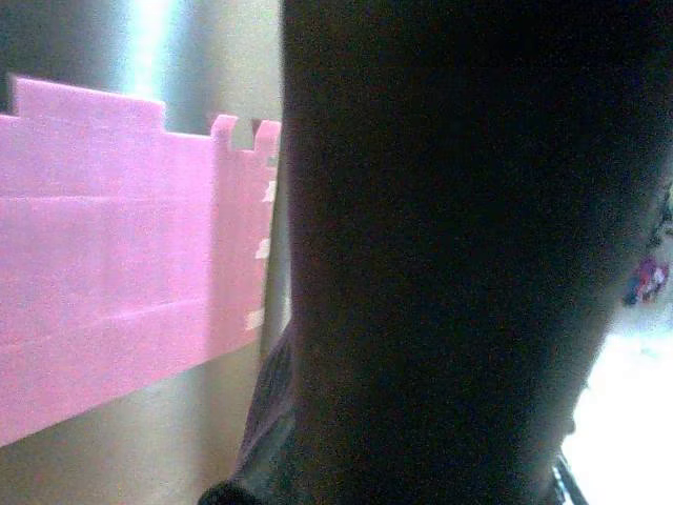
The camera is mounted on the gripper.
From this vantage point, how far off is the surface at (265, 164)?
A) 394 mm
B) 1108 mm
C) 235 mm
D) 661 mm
D
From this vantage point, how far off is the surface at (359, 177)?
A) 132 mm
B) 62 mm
B
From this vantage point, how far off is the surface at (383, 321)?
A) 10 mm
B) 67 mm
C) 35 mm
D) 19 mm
B
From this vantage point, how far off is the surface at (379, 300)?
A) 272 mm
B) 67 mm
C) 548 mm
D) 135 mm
B
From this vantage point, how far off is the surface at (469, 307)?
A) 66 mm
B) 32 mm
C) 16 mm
A
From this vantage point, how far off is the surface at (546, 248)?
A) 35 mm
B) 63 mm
B
